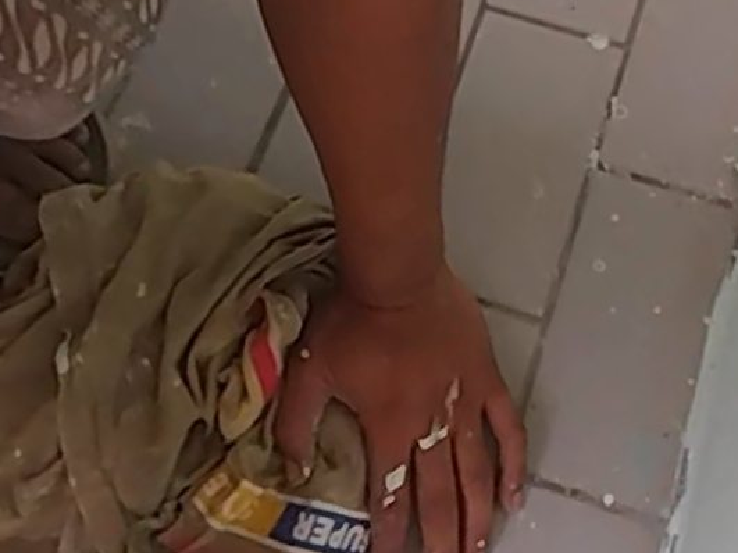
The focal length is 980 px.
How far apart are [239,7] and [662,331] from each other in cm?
33.6

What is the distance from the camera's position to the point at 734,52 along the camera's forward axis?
2.073ft

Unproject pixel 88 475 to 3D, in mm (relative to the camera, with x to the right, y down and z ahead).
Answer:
(-146, 104, 538)

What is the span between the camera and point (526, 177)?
607mm

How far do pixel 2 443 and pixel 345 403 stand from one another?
182 millimetres

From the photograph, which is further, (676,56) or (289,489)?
(676,56)

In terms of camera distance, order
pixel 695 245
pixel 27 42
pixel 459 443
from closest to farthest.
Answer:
pixel 27 42 → pixel 459 443 → pixel 695 245

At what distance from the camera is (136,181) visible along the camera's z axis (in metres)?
0.584

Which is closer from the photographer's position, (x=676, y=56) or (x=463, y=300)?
(x=463, y=300)

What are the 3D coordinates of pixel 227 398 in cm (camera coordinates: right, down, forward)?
(-7.3, 6.3, 52.4)

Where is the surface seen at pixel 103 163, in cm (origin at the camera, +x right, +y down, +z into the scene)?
(-16.2, -7.0, 62.0)

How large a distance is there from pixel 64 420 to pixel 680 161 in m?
0.391

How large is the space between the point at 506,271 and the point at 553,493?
0.134m

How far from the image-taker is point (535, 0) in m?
0.652

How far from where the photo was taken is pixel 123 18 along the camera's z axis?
1.005 feet

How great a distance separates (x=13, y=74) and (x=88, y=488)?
299 mm

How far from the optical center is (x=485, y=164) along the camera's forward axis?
2.002 ft

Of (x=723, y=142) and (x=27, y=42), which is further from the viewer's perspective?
(x=723, y=142)

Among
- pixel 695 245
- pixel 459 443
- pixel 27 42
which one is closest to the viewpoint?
pixel 27 42

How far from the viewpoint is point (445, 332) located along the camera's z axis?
54.3 cm

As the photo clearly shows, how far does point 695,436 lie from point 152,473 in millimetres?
301

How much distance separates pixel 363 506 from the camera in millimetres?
531

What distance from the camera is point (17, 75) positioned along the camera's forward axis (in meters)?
0.296
